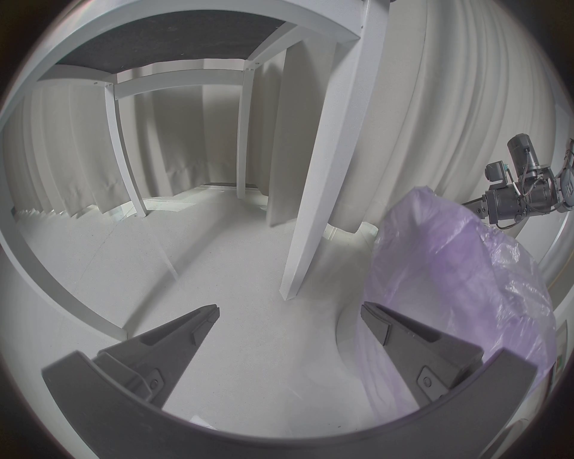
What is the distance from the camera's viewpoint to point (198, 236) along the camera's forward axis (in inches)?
14.45

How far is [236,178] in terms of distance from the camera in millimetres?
475

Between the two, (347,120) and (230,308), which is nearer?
(347,120)

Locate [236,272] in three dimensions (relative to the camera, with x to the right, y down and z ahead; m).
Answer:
(-0.105, 0.092, 0.309)

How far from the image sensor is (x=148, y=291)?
0.771 ft

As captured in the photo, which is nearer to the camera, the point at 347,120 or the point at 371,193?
the point at 347,120

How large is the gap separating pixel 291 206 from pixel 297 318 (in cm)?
28.0

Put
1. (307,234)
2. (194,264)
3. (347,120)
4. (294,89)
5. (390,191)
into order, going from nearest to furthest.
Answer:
(347,120) → (307,234) → (294,89) → (194,264) → (390,191)

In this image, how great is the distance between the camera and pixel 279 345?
216 millimetres

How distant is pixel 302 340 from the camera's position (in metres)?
0.225

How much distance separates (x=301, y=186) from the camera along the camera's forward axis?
0.400 meters

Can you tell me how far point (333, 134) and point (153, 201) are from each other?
0.615m

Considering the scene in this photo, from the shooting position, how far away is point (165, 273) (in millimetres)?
273

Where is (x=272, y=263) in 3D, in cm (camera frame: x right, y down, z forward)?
(-3.0, 7.6, 34.0)

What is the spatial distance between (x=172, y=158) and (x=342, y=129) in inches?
19.15

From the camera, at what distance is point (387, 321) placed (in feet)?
0.199

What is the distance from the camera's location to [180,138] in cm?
35.3

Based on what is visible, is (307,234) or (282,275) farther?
(282,275)

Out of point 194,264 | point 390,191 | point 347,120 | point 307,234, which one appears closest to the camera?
point 347,120

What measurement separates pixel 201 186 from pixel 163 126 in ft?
0.837

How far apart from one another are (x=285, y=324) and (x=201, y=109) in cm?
57.9

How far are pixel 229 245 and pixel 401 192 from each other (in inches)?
18.87

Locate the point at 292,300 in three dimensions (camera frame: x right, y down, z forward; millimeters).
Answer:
(13, 136, 280)
